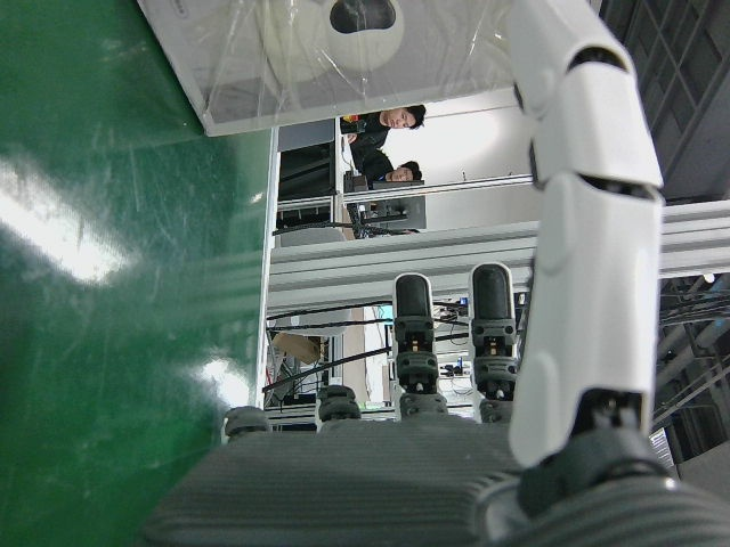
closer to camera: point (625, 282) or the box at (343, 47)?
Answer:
point (625, 282)
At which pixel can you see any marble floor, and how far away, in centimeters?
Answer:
not in frame
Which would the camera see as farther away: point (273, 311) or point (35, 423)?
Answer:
point (273, 311)
